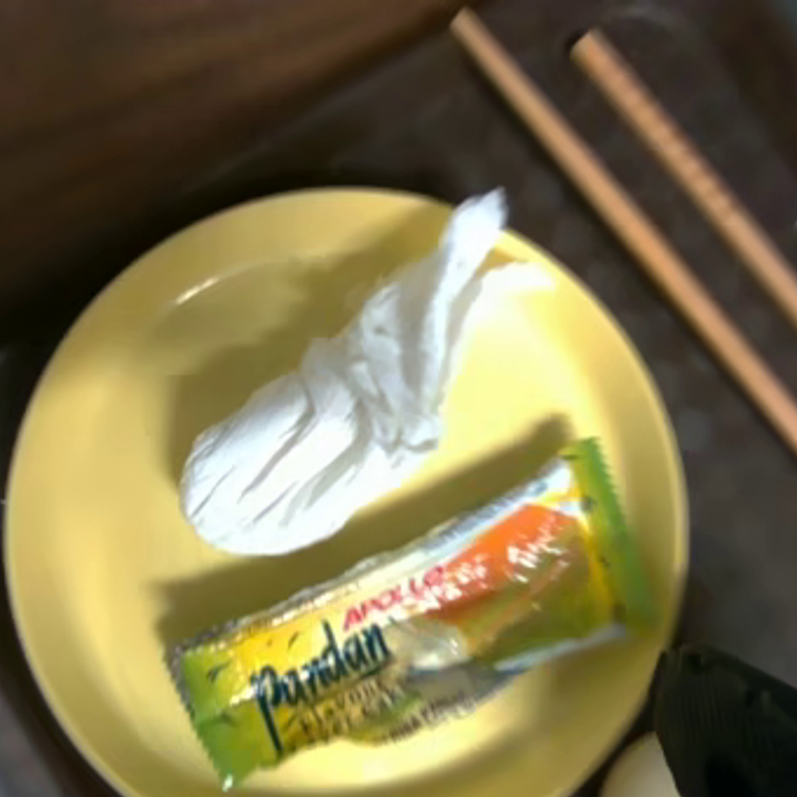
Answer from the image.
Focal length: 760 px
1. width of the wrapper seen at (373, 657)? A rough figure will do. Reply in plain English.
Looks like 0.05 m.
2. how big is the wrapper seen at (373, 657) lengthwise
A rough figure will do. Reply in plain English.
It measures roughly 0.13 m.
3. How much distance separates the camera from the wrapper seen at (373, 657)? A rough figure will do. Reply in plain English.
That's 0.22 m.
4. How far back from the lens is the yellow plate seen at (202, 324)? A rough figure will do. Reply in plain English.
0.22 m.
